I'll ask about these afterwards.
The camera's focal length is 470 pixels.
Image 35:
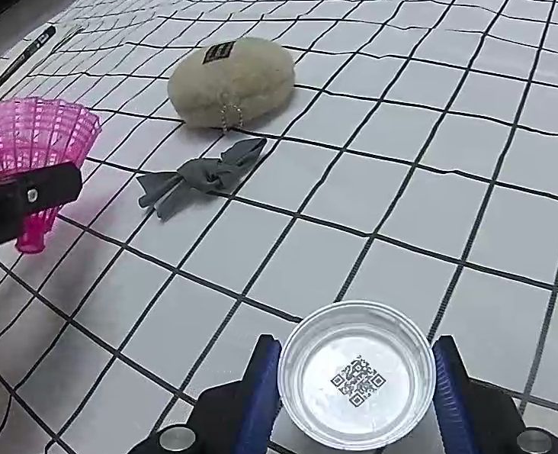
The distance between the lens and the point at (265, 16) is 0.386 m.
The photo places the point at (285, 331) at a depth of 0.176 m.
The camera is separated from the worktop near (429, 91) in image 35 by 0.252 m.
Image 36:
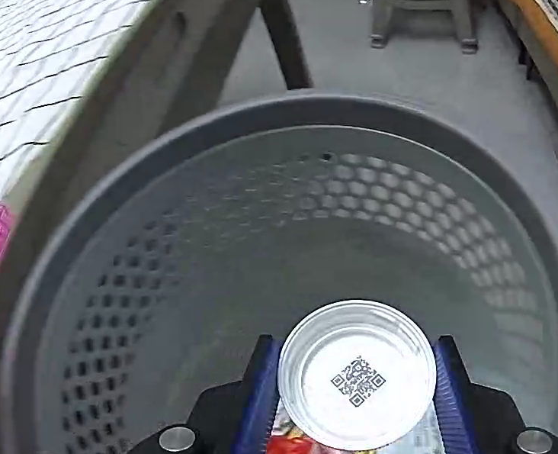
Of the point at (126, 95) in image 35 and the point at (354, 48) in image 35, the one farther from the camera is the point at (126, 95) in image 35.
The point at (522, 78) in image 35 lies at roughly 0.241 m from the camera.
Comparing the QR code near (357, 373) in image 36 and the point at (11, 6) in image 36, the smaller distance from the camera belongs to the QR code near (357, 373) in image 36.
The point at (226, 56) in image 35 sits 0.251 m from the camera.
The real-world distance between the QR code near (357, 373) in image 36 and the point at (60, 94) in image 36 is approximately 0.282 m.
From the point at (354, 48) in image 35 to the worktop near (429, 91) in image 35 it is 0.079 m.
